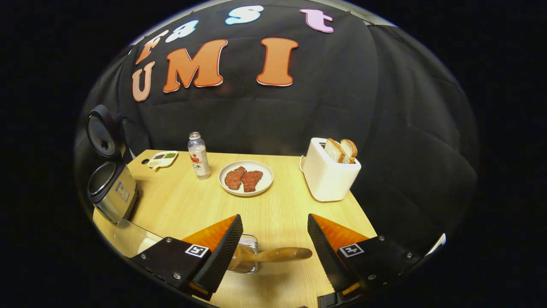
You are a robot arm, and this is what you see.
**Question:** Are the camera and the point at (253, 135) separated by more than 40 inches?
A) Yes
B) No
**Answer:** B

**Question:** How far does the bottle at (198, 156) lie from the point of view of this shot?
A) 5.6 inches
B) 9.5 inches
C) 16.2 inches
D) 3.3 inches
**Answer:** C

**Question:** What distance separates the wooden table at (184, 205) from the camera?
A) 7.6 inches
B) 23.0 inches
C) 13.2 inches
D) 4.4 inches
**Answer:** C

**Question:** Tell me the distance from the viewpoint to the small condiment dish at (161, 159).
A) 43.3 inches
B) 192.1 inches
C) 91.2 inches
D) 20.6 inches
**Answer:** D

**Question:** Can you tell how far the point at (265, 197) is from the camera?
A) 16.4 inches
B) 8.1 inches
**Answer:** A

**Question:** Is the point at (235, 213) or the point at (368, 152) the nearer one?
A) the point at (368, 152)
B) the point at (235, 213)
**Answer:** B

